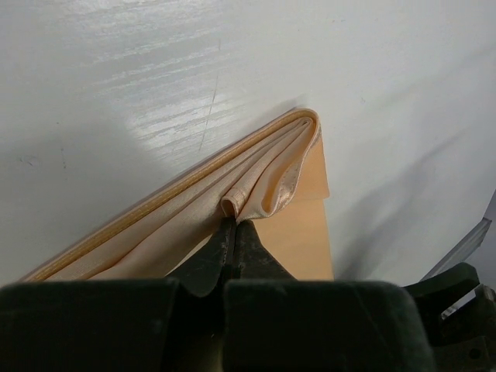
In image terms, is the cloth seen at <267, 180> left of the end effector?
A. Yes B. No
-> B
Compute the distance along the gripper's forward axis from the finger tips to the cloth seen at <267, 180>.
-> 0.6 inches
